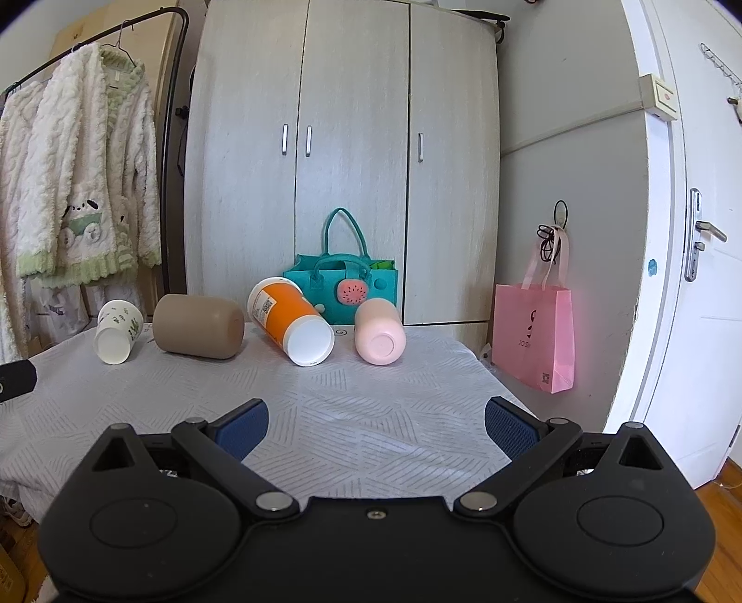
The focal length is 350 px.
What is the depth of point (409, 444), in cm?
26.5
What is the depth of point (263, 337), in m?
0.480
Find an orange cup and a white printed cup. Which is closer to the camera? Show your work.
Orange cup: at (277, 304), depth ~ 42.2 cm
White printed cup: at (119, 319), depth ~ 36.2 cm
Compare the depths: 36.2 < 42.2
Answer: white printed cup
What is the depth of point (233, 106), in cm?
84.7
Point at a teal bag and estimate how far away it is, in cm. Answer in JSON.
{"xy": [336, 283], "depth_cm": 87.8}
